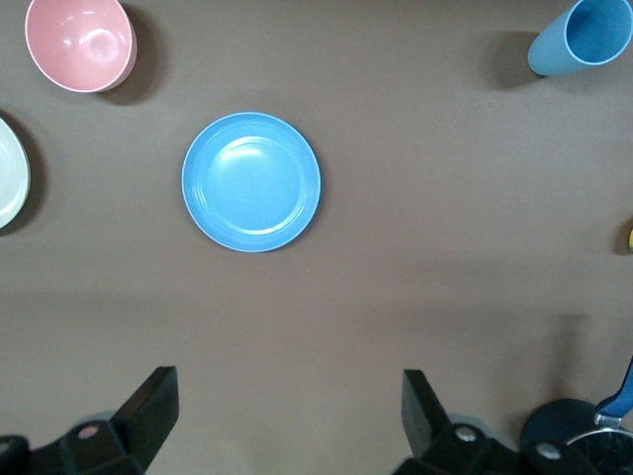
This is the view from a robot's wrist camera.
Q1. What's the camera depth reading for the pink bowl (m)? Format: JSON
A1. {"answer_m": 0.520}

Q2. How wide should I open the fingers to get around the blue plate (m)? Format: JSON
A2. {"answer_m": 0.198}

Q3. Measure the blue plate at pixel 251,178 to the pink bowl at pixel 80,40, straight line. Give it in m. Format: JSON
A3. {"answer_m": 0.297}

